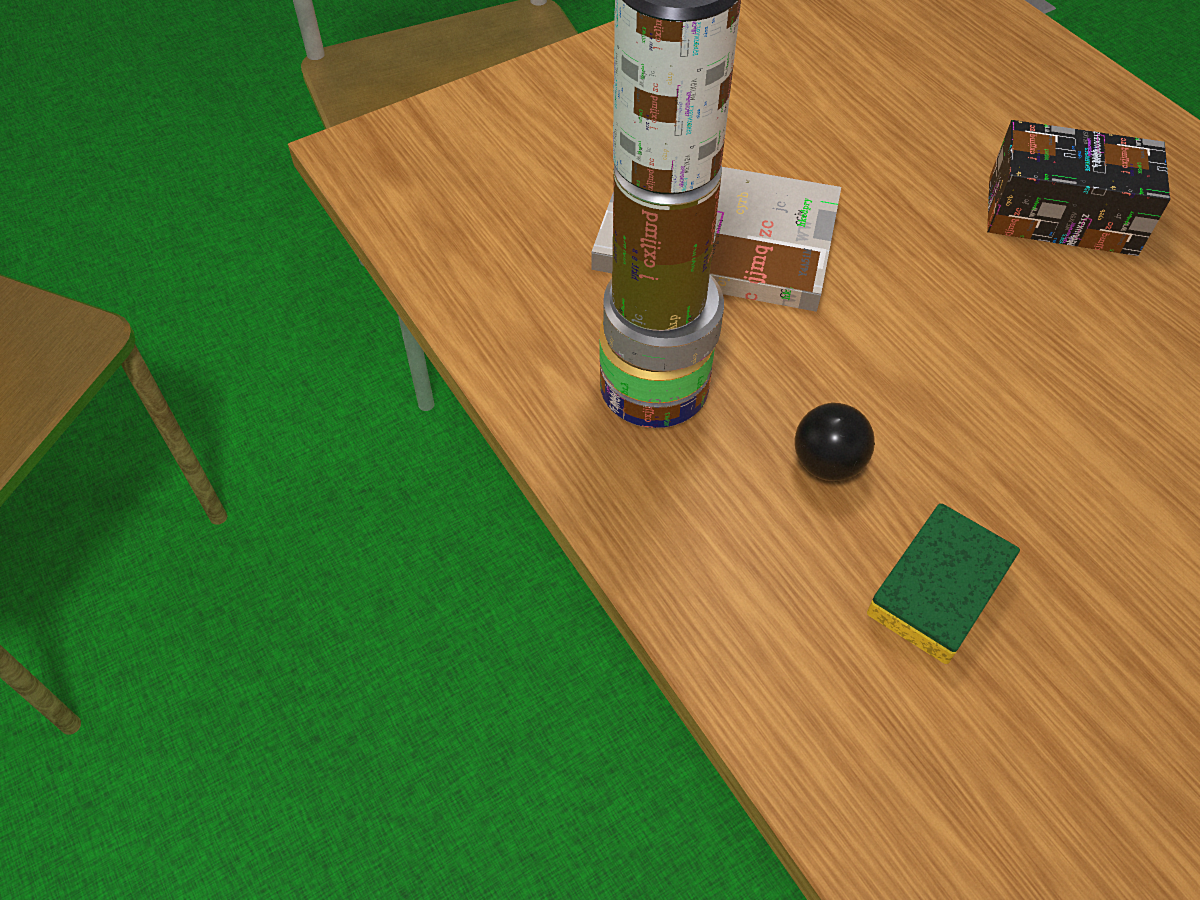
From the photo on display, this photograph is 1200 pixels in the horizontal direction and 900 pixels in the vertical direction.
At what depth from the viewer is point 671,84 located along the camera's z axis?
57.3 cm

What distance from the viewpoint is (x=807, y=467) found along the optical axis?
0.776 m

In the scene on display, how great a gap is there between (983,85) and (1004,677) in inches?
24.66

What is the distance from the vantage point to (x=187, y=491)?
1799mm

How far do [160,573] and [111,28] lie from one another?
1505mm

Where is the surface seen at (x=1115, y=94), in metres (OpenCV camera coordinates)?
(0.502, -0.346, 1.053)

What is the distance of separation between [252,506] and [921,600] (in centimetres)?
132.6

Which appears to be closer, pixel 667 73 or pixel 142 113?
pixel 667 73

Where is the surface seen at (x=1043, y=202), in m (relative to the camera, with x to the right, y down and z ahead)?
(0.371, -0.207, 0.905)

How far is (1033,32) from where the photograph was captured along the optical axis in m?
1.110

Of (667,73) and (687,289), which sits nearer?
(667,73)

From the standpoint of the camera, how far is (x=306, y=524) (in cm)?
176.3

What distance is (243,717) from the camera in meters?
1.577

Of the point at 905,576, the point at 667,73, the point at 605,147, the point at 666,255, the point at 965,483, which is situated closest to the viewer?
the point at 667,73

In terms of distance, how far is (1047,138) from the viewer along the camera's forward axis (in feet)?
3.009

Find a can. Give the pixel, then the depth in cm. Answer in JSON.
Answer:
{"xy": [662, 253], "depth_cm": 67.6}

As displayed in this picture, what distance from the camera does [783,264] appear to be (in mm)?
894

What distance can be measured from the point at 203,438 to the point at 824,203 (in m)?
1.288

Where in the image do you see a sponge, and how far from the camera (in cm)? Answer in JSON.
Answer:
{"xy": [942, 582], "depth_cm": 72.0}
